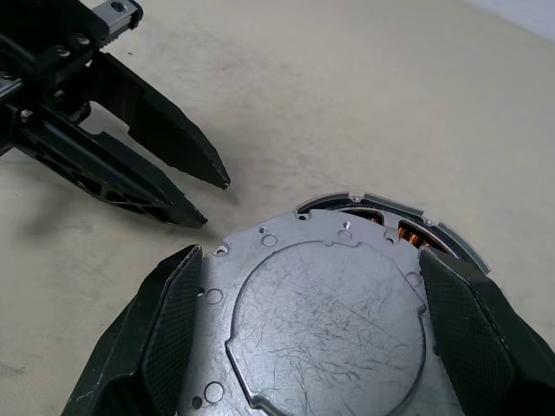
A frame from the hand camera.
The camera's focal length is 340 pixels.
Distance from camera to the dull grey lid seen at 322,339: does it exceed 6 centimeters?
yes
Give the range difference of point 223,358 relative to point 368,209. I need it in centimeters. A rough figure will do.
-5 centimeters
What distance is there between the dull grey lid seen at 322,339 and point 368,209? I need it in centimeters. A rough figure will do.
6 centimeters
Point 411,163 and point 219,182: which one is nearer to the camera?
point 219,182
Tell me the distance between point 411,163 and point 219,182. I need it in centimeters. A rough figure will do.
12 centimeters
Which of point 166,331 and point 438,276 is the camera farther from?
point 438,276
